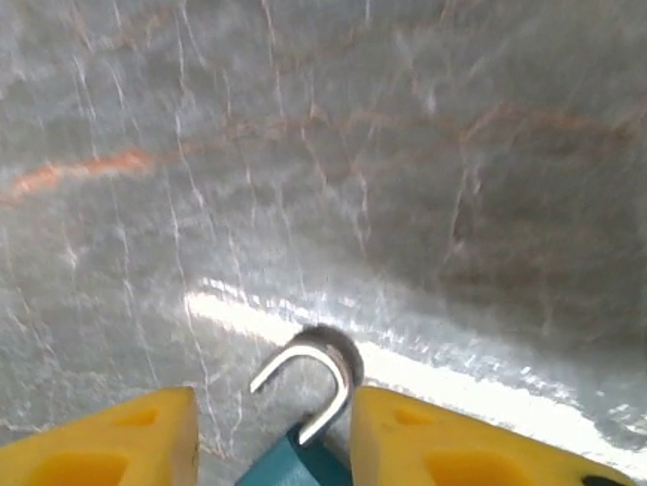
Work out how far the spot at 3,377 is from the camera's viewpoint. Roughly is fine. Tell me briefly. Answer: The spot at 3,377 sits 7 inches from the camera.
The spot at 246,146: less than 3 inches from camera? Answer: No
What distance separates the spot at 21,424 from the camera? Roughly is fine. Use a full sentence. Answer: The distance from the camera to the spot at 21,424 is 8 inches.
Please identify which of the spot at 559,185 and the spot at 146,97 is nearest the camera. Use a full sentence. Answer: Depth-wise, of the spot at 559,185 and the spot at 146,97, the nearer is the spot at 559,185.
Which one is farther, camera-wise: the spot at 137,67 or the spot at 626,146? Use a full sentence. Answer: Given the spot at 137,67 and the spot at 626,146, the farther one from the lens is the spot at 137,67.
